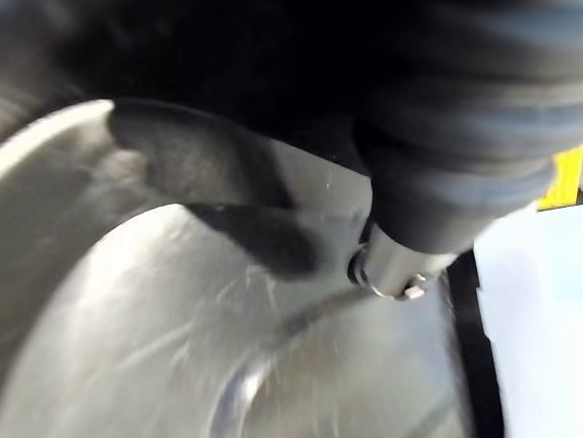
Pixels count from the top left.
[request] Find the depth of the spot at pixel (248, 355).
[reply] 11.3 cm
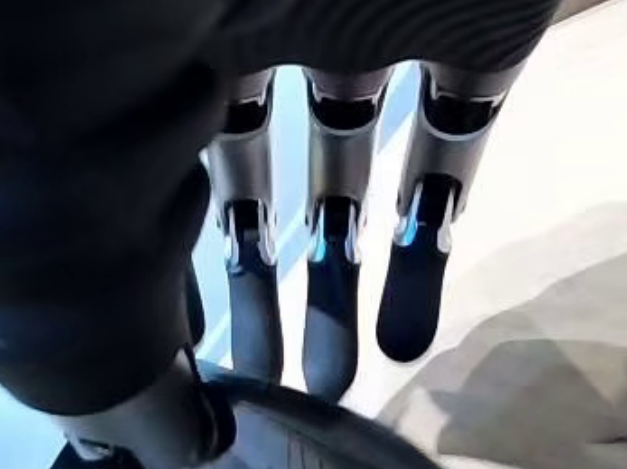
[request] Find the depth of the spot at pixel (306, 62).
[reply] 9.2 cm
